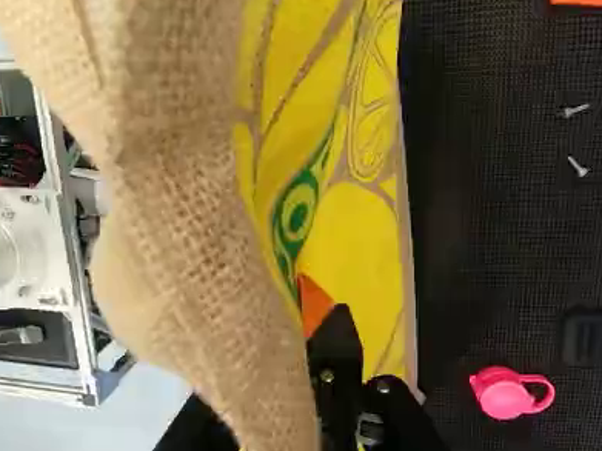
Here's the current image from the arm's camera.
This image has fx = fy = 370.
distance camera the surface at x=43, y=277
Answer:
55.8 cm
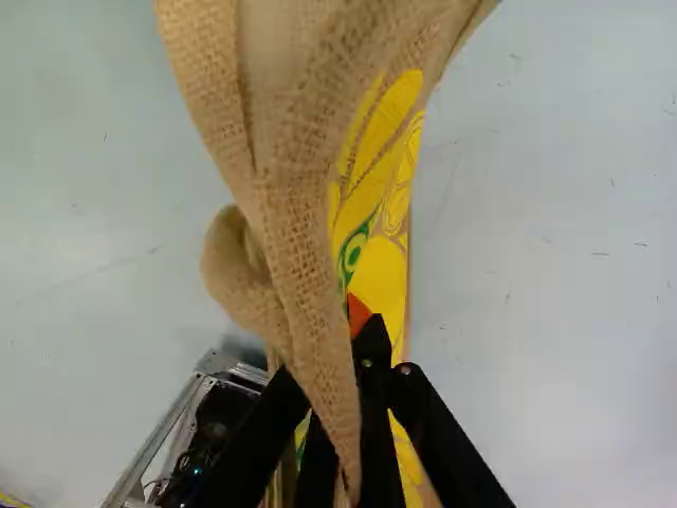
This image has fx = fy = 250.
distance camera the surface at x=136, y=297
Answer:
52.7 cm
